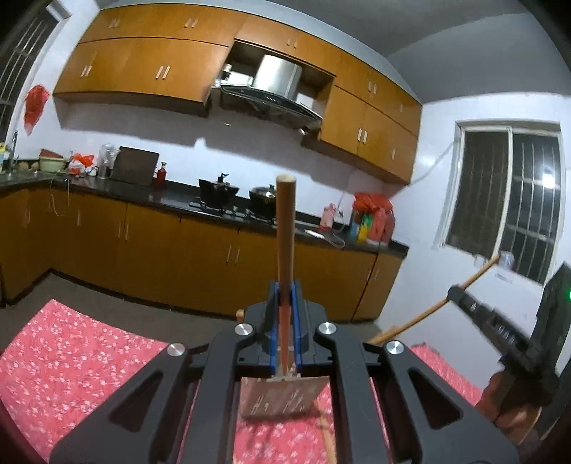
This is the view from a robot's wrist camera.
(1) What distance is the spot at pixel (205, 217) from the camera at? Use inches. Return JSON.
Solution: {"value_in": 51.4}
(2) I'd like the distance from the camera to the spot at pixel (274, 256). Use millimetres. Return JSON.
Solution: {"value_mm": 1507}
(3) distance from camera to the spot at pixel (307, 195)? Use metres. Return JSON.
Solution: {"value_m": 2.085}
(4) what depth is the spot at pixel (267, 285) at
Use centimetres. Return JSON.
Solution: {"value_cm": 154.6}
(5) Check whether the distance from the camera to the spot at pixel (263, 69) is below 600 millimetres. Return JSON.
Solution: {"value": false}
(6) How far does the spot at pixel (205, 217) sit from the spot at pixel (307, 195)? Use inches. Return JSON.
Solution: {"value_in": 42.8}
